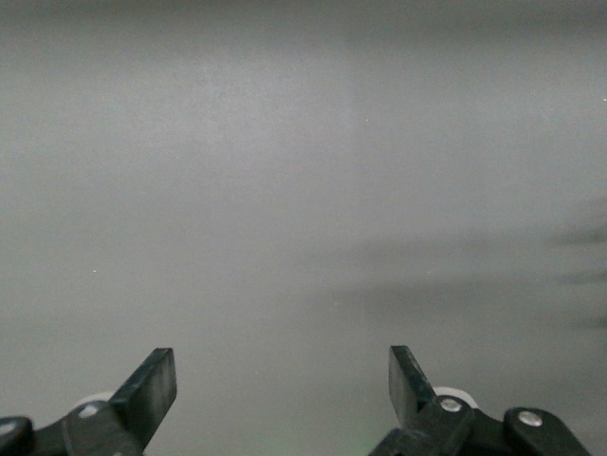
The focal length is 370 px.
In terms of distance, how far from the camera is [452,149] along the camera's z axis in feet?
1.81

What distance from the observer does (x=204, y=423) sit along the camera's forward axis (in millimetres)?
648

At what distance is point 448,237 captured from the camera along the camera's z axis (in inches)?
22.74

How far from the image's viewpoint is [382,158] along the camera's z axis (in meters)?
0.56

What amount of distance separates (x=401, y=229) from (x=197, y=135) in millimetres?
345

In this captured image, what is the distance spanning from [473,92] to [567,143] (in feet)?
0.54

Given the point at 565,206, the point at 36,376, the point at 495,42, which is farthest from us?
the point at 36,376

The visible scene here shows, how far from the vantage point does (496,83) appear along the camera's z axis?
0.53 m

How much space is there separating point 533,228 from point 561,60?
0.25 meters

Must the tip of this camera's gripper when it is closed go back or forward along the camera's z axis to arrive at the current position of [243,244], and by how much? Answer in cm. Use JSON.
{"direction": "forward", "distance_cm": 42.2}

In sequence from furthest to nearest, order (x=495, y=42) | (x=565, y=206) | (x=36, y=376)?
(x=36, y=376)
(x=565, y=206)
(x=495, y=42)

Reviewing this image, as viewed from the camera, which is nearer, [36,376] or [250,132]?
[250,132]

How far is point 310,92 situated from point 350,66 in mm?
68

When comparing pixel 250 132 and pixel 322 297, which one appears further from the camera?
pixel 322 297

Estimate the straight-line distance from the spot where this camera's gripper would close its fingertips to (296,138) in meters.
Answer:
0.44

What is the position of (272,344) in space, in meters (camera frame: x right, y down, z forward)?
(-0.057, 0.188, 0.617)

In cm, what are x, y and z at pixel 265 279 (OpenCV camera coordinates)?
(-6.7, 7.7, 59.6)

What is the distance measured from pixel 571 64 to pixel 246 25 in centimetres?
47.3

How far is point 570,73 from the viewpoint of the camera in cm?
52.9

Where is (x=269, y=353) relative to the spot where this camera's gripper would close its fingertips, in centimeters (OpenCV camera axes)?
(-5.2, 14.3, 45.6)

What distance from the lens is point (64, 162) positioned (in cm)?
56.8

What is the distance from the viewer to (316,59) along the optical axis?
533 mm

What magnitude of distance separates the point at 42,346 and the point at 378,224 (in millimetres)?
606

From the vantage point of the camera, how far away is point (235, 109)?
54.8cm

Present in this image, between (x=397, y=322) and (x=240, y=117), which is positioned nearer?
(x=240, y=117)

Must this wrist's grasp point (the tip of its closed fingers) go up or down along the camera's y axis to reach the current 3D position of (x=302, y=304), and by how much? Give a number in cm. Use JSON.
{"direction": "down", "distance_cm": 5.6}

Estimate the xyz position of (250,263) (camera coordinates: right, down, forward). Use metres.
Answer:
(-0.089, 0.051, 0.591)
